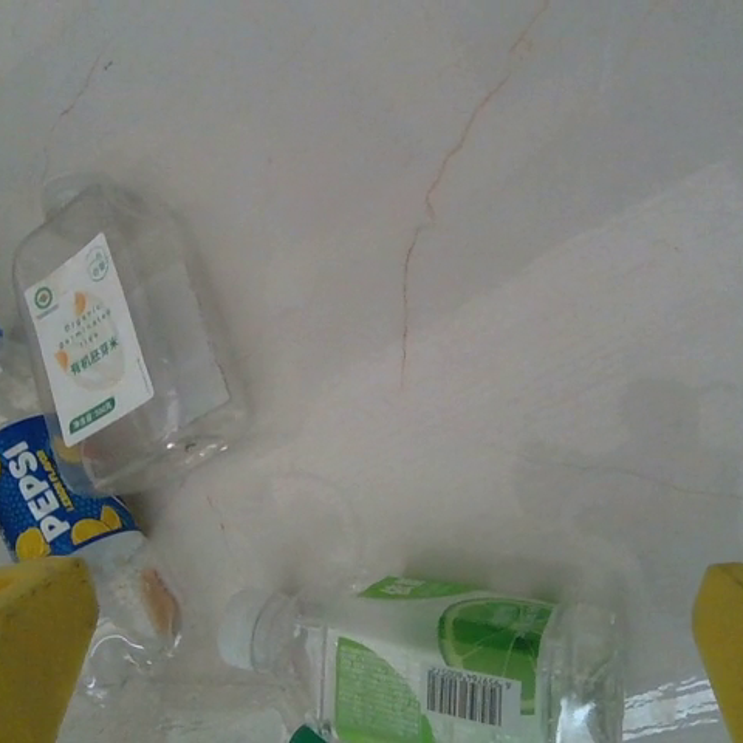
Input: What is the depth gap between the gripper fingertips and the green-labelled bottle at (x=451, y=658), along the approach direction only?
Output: 7.1 centimetres
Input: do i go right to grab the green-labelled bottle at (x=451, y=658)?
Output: yes
